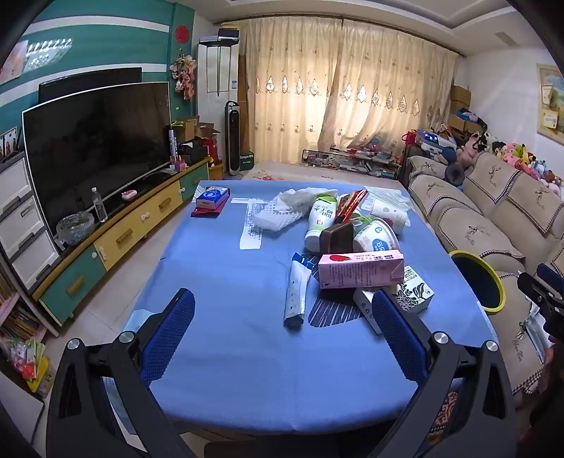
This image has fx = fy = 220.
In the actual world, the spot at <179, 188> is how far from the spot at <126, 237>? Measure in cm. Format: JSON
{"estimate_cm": 72}

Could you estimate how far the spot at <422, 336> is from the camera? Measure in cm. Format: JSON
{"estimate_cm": 6}

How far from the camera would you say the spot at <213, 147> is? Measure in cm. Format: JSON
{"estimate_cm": 231}

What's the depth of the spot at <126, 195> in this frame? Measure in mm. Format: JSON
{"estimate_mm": 1296}

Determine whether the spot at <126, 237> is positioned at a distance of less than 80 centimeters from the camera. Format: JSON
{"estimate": false}

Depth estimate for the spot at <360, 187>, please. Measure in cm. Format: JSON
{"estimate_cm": 61}

